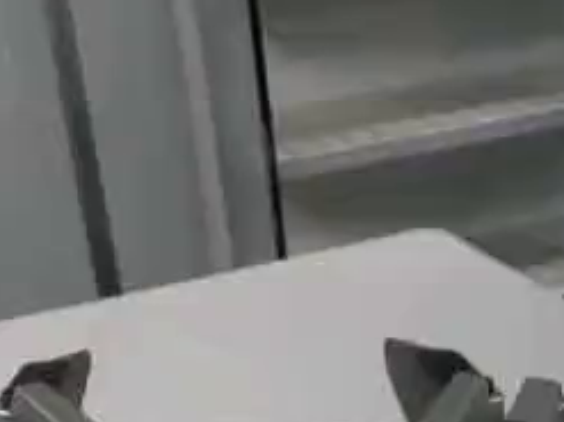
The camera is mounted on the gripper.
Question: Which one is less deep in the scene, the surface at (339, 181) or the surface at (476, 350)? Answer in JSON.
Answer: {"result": "surface at (476, 350)"}

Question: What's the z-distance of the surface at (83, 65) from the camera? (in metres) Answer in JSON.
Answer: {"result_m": 1.82}

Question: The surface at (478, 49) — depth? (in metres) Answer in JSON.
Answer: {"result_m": 1.83}

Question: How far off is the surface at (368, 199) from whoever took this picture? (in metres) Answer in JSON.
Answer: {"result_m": 1.78}

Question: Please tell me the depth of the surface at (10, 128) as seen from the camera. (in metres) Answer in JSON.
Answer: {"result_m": 1.80}

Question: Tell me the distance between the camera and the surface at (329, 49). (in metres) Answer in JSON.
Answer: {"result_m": 1.73}

